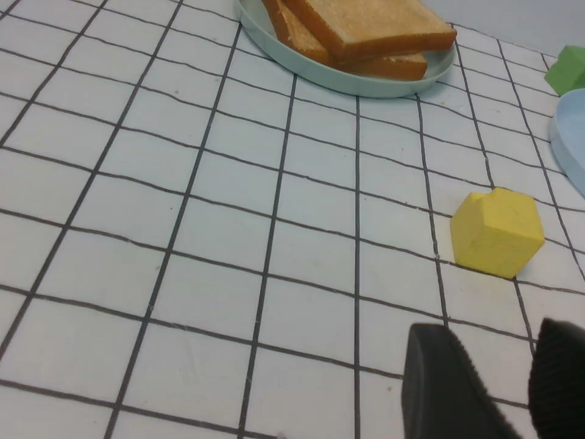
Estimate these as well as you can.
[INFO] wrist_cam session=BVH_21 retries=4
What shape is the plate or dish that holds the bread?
It looks round, with a curved rim.
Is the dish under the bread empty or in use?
In use, holding bread
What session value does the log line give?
BVH_21
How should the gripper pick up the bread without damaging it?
Grip it gently by its edges so the soft slices don't get squashed or torn.
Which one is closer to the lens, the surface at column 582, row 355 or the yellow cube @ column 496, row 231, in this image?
surface at column 582, row 355
